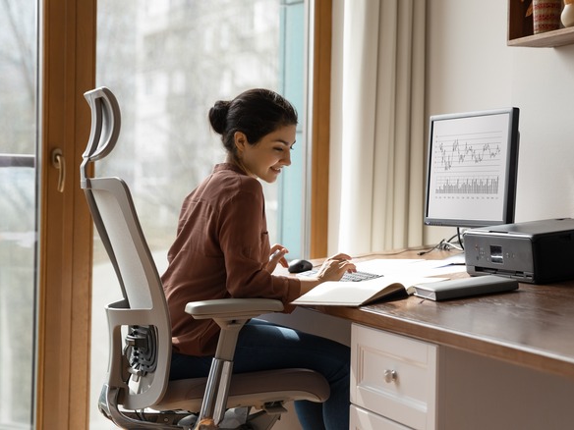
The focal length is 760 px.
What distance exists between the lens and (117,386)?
1658 millimetres

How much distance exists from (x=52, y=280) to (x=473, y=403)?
1501 millimetres

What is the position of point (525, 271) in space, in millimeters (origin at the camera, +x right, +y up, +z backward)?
(540, -128, -1689)

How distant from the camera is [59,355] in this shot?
2424mm

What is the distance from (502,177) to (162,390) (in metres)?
1.15

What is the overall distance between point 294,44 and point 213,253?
1508 millimetres

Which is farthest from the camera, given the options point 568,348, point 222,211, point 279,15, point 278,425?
point 279,15

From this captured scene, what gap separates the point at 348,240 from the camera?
2.90 m

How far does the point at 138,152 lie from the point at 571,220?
4.65 feet

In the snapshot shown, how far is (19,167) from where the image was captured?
237 centimetres

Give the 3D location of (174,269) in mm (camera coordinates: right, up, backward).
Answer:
(-262, -127, -1776)

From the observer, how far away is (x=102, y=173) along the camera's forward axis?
2.52m

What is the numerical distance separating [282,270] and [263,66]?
38.5 inches

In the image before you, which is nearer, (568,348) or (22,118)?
(568,348)

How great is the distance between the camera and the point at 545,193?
228cm

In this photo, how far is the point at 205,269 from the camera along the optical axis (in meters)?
1.72

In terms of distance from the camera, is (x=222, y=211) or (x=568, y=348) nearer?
(x=568, y=348)

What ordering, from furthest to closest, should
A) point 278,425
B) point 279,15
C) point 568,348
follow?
1. point 279,15
2. point 278,425
3. point 568,348

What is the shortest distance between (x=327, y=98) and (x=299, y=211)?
472mm

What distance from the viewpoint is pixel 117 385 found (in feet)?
5.44

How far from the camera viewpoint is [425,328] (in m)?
1.29

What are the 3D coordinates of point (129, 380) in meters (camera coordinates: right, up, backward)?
(-0.35, -0.37, -1.69)

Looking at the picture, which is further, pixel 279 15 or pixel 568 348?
pixel 279 15
